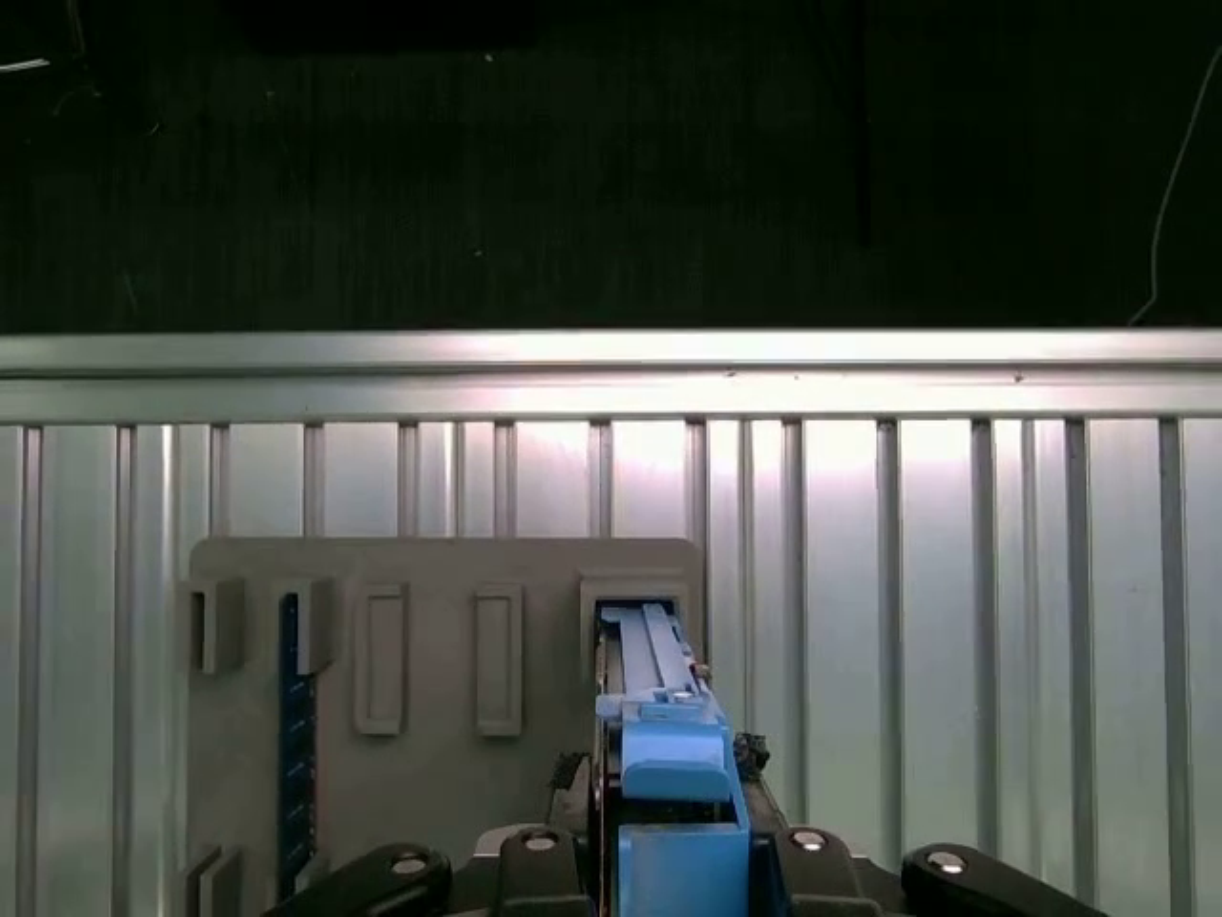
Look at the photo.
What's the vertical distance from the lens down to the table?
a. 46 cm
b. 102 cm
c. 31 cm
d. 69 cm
c.
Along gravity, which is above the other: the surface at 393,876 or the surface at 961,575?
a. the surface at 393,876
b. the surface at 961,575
a.
